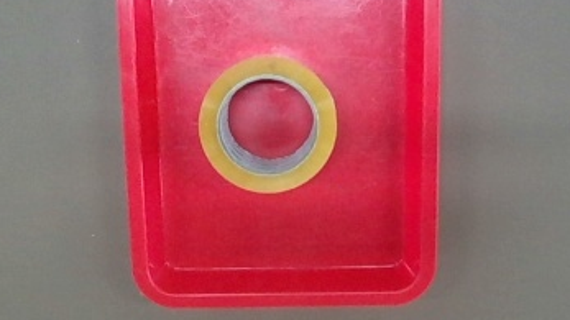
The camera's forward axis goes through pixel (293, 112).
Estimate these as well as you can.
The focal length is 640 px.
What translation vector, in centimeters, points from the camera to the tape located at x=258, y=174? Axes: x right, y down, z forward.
(-2.8, 5.1, 51.9)
